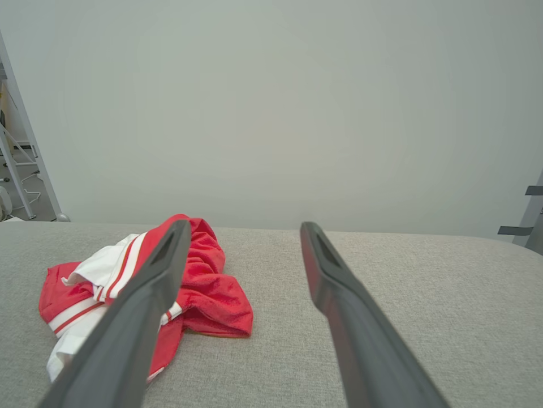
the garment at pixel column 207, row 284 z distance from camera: 24.5 centimetres
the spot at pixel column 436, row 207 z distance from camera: 58.9 centimetres
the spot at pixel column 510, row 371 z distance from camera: 24.7 centimetres
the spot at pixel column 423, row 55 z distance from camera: 48.2 centimetres
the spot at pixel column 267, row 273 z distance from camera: 33.7 centimetres
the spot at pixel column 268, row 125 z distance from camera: 55.8 centimetres
